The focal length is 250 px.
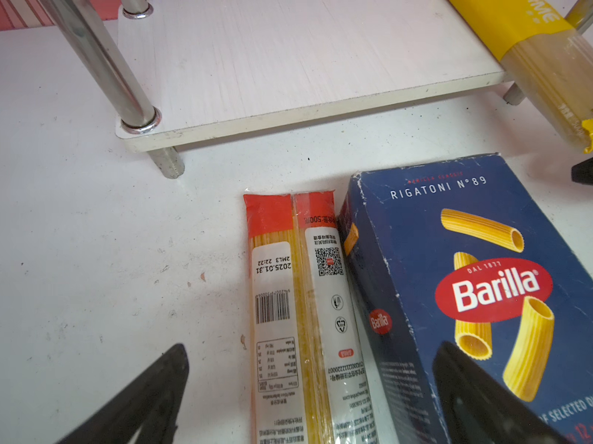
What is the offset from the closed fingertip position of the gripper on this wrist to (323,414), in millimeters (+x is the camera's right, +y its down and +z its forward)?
(13, 67, 67)

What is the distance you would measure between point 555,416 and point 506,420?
0.119 m

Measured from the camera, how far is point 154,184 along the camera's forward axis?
10.41 inches

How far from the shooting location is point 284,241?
21.2 centimetres

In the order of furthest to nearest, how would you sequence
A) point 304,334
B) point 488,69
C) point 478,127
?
point 478,127 > point 488,69 > point 304,334

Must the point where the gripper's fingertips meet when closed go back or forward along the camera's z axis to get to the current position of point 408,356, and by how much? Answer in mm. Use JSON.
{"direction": "forward", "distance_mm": 52}

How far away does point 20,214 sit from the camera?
24.8cm

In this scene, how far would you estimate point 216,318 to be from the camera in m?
0.212

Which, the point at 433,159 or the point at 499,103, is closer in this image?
the point at 433,159

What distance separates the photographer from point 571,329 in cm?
14.6

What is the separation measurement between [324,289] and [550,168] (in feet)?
1.064

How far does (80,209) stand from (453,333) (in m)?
0.327

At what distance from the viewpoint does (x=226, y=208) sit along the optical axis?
10.03 inches

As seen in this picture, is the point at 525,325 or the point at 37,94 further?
the point at 37,94

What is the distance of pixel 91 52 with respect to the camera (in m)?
0.159

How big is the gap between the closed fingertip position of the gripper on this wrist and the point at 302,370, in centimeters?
9.1

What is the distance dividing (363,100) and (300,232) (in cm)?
13.7

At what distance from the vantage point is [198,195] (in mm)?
260

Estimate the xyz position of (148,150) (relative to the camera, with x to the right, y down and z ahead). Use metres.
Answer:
(-0.126, -0.058, 0.220)

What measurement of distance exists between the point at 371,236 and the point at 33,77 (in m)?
0.448

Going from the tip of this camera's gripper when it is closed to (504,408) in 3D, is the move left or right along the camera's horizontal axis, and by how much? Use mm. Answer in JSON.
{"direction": "right", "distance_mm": 50}

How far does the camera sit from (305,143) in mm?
293

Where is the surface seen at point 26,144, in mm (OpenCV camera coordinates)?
(-290, -79, 283)

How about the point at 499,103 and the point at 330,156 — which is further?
the point at 499,103

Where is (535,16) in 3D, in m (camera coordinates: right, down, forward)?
(0.260, -0.209, 0.253)

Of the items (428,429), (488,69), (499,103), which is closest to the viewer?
(428,429)

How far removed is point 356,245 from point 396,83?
16.6 cm
